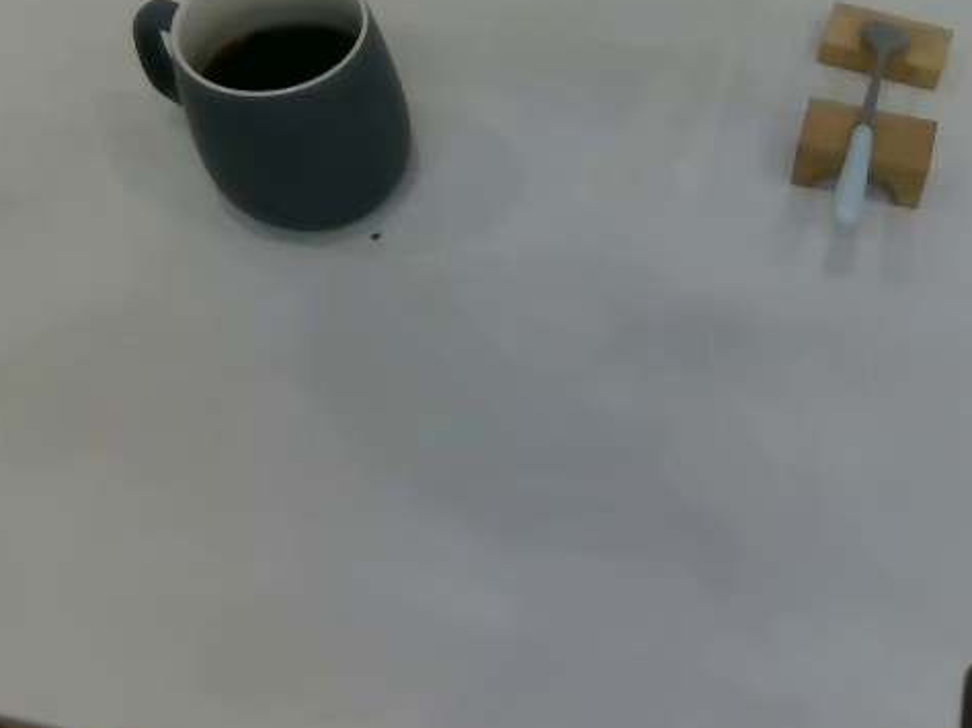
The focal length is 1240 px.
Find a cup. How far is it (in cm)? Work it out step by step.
Pixel: (308, 152)
Edge pixels: (192, 133), (391, 61)
Span in pixels = √((391 - 192)² + (133 - 61)²) = 212 px
Real span ≈ 8.7 cm
Distance = focal length · real span / span in pixels = 1240 · 8.7 / 212 = 50.9 cm
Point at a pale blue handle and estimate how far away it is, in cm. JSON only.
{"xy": [849, 191], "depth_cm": 53.5}
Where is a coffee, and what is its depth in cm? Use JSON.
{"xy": [275, 58], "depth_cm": 55.4}
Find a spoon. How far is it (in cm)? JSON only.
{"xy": [882, 37], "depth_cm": 60.1}
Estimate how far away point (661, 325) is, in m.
0.543
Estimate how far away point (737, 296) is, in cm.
55.0
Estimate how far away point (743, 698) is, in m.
0.468
